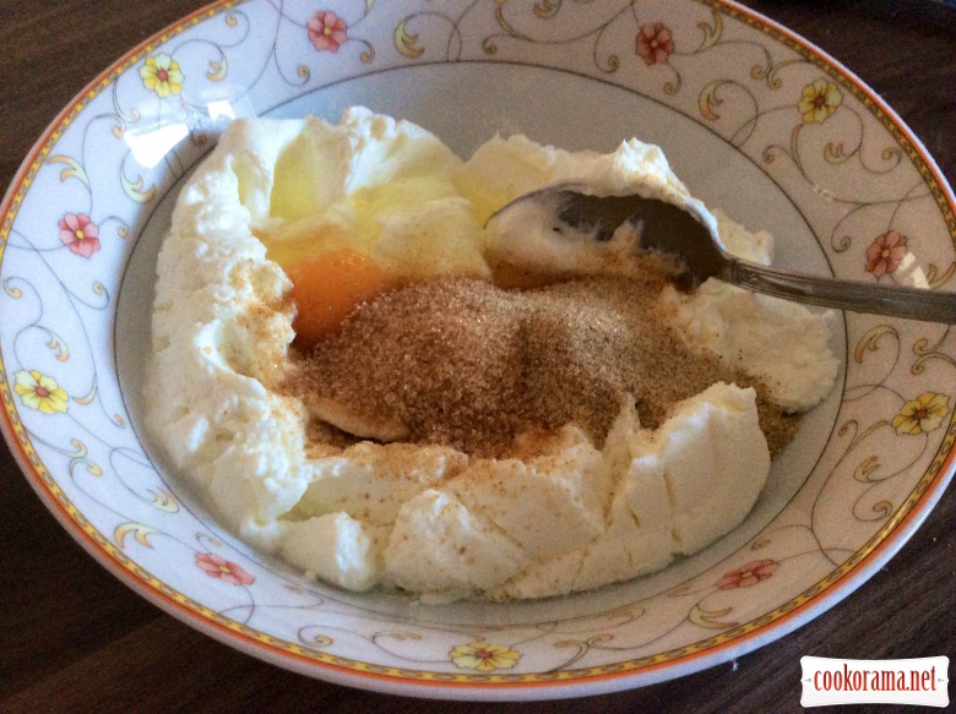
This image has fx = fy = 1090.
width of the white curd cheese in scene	14 cm
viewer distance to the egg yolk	27 cm
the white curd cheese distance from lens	23 cm
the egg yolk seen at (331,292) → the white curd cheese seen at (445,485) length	6 cm
